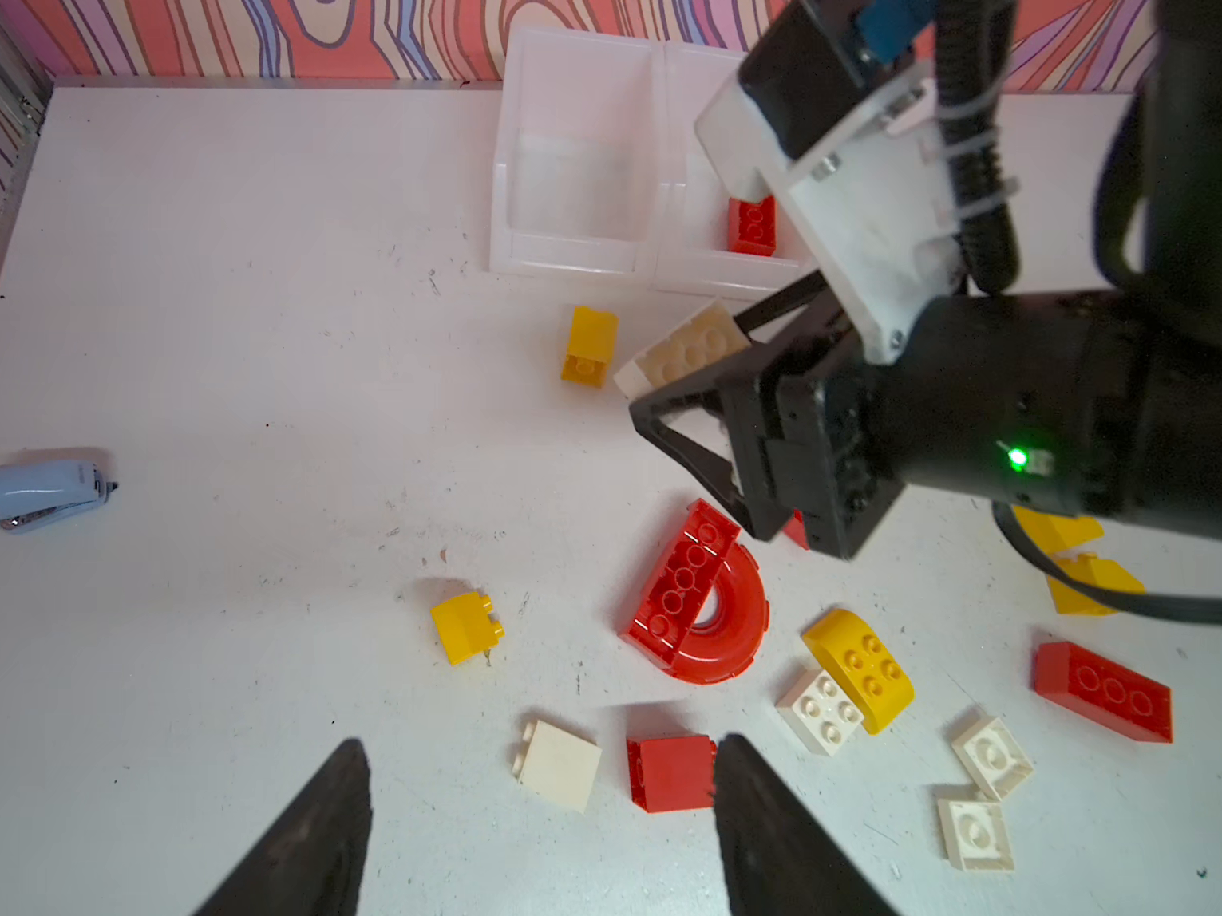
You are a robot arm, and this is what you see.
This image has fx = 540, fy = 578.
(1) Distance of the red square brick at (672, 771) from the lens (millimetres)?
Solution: 278
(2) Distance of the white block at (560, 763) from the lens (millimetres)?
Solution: 289
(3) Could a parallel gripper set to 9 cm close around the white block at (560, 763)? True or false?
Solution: True.
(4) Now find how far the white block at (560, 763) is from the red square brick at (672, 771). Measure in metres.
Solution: 0.058
